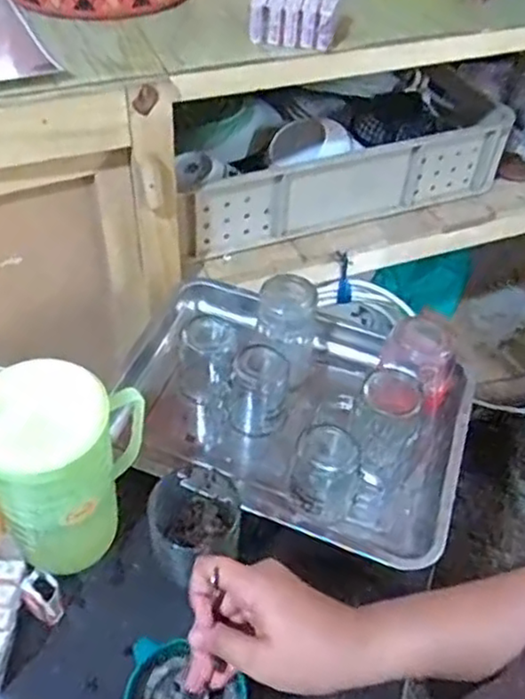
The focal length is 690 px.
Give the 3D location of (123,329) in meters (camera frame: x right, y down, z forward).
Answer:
(-0.202, -0.031, 0.994)

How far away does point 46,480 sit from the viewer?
1.786 feet

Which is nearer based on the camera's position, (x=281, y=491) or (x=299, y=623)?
(x=299, y=623)

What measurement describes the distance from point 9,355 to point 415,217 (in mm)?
670

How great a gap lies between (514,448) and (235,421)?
3.414 ft

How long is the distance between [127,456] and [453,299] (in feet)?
4.440

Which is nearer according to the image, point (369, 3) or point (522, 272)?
point (369, 3)

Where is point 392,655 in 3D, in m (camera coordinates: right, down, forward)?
(0.080, 0.188, 0.448)

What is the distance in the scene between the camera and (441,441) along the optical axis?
798 millimetres

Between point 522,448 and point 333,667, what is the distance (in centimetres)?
129.4

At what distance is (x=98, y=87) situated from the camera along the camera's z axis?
722mm

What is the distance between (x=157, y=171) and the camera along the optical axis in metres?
0.798

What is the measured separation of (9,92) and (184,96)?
0.193 metres

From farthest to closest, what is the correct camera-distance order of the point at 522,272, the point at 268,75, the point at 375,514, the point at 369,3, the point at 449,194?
the point at 522,272 → the point at 449,194 → the point at 369,3 → the point at 268,75 → the point at 375,514

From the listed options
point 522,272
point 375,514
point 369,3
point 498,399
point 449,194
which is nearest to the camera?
point 375,514

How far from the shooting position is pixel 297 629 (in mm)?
454

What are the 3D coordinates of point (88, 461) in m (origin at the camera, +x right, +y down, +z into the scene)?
(-0.145, 0.092, 0.575)

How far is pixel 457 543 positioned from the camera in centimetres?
149.4

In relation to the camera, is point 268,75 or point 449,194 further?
point 449,194

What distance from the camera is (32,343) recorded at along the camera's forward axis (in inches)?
38.47

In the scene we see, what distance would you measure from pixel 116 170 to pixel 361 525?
0.492m

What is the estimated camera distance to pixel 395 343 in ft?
2.595

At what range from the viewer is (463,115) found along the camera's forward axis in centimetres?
119.5
